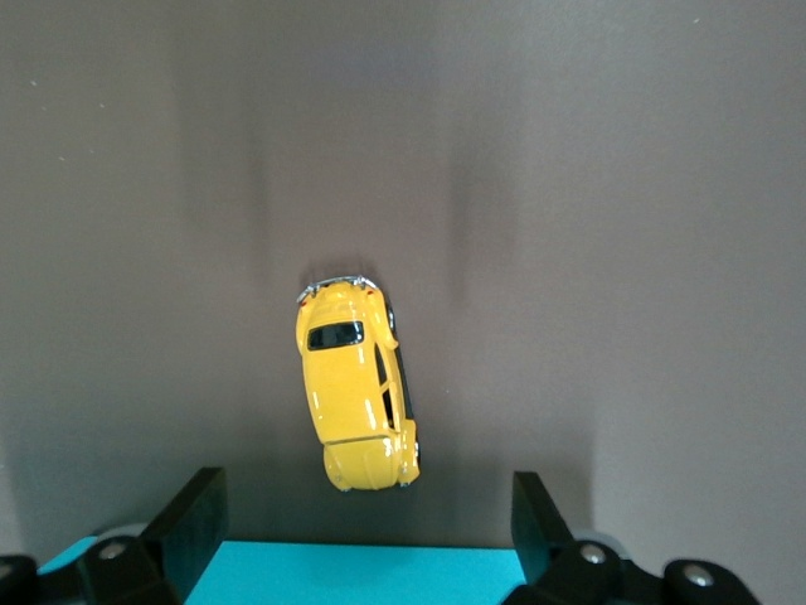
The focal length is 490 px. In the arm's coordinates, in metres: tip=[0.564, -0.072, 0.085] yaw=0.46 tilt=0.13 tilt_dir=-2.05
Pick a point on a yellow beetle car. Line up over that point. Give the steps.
Yellow beetle car: pixel (359, 403)
Going straight down, the gripper lands at: (396, 404)
Gap right in the image ~ -0.016 m
Gap up in the image ~ 0.004 m
Image right, in the arm's axes = (cos(yaw), sin(yaw)) = (cos(0.46), sin(0.46)) = (0.896, 0.444)
Image up, in the arm's axes = (-sin(yaw), cos(yaw)) = (-0.444, 0.896)
Move = gap right * image right + gap up * image up = -0.016 * (0.896, 0.444) + 0.004 * (-0.444, 0.896) = (-0.016, -0.004) m
Target = tip + move = (0.564, -0.072) + (-0.016, -0.004) = (0.548, -0.076) m
Length of the move = sqrt((-0.016)**2 + (-0.004)**2) = 0.016 m
Lined up already (within 0.02 m)? 0.016 < 0.02, so yes
